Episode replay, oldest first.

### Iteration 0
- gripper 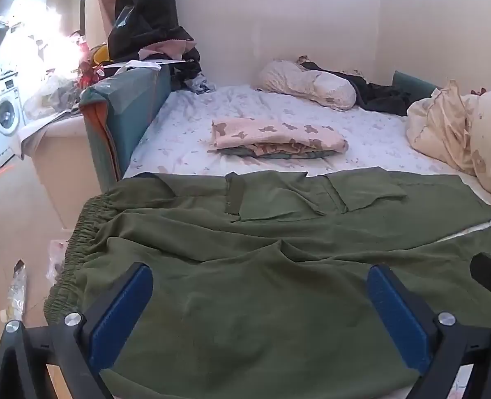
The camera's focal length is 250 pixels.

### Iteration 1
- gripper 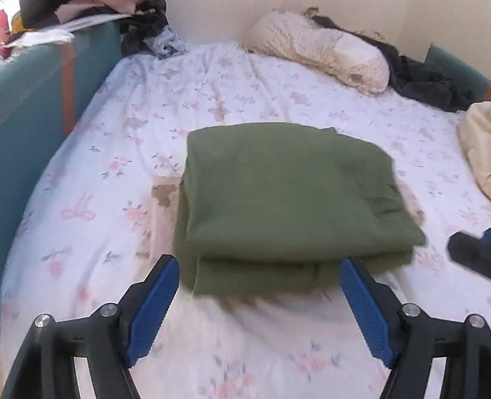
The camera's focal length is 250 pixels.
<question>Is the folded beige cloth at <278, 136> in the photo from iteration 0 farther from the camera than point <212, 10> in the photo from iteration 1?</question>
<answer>Nope</answer>
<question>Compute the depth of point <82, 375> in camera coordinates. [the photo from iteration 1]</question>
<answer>168 mm</answer>
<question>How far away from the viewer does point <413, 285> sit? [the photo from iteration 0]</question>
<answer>294 mm</answer>
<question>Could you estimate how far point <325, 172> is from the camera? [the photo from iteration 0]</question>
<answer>592 mm</answer>
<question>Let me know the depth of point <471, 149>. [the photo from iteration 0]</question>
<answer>569 mm</answer>
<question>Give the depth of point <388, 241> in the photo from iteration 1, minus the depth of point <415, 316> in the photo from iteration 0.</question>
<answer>142 mm</answer>
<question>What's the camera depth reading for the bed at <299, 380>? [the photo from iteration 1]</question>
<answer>197 mm</answer>
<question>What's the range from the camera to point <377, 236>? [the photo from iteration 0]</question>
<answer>398 mm</answer>
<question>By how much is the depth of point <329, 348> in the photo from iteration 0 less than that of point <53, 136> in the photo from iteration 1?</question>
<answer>121 mm</answer>
